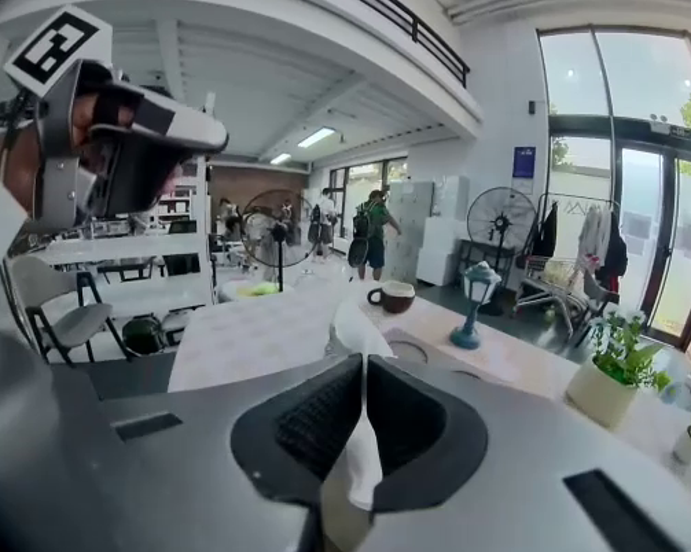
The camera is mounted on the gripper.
Q1. Calculate the distance from the spot at pixel x=394, y=125 to the spot at pixel x=300, y=116. (Unit: m) Just the number.
A1. 1.65

Q2. what is distance of the spot at pixel x=466, y=100 to the camera
(Unit: m) Just the number.
A2. 1.89

Q3. how far away is the spot at pixel x=466, y=100 from the spot at pixel x=360, y=110
(Unit: m) Just the number.
A3. 1.57

Q4. Could you check which is nearer to the camera, the spot at pixel x=491, y=256 or the spot at pixel x=300, y=116?
A4. spot at pixel x=491, y=256

Q5. How much further from the camera does the spot at pixel x=394, y=125 appear to be than the spot at pixel x=230, y=94? (Unit: m) Just the number.
A5. 0.90

Q6. In this picture, how far from the camera is the spot at pixel x=305, y=181? (Unit: m) Just the number.
A6. 6.14

Q7. From the camera, how far is the spot at pixel x=360, y=110? (Unit: m) Just the number.
A7. 2.64

Q8. Between the spot at pixel x=230, y=94 and the spot at pixel x=305, y=181, how far is it? (Unit: m) Just the number.
A8. 4.03

